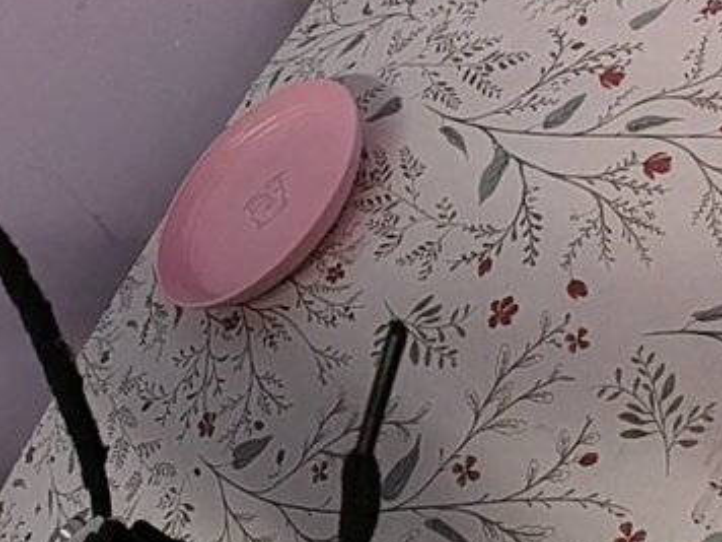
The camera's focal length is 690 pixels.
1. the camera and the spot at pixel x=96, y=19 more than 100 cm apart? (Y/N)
N
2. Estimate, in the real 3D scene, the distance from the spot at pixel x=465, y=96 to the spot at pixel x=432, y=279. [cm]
13.7
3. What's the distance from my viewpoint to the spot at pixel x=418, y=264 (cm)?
38.3
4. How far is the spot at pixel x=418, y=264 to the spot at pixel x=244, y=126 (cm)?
24.7
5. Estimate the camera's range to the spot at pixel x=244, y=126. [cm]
55.9
